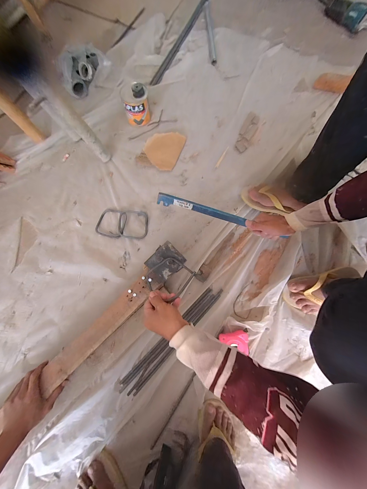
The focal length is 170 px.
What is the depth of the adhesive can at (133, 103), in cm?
64.1
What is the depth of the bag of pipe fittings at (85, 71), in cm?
68.6
